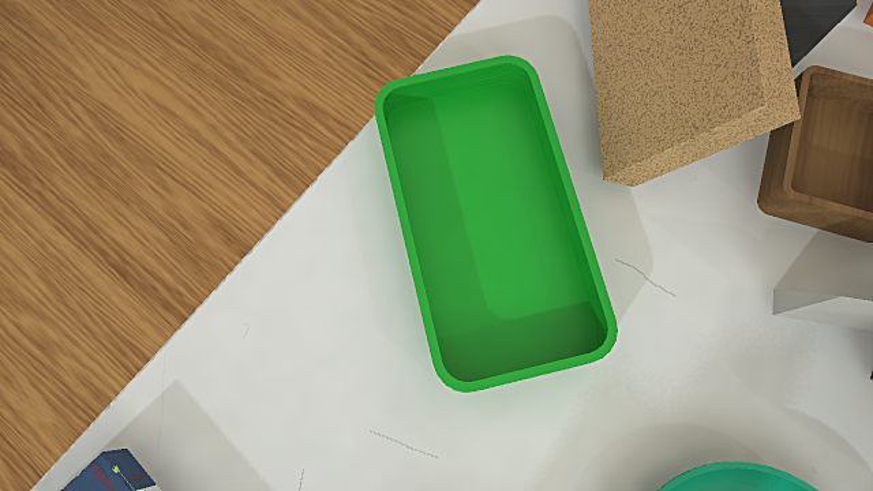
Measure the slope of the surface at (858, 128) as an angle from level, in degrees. 0°
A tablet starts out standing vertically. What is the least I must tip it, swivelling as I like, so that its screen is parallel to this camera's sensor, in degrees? 75°
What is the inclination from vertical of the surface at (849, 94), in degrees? 0°
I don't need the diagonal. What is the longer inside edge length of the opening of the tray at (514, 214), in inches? 5.8 inches
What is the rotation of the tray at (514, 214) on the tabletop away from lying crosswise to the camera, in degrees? 77°
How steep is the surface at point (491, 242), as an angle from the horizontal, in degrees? 0°
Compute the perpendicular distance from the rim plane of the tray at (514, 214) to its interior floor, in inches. 0.8 inches
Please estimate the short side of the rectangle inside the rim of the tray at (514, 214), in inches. 3.0 inches
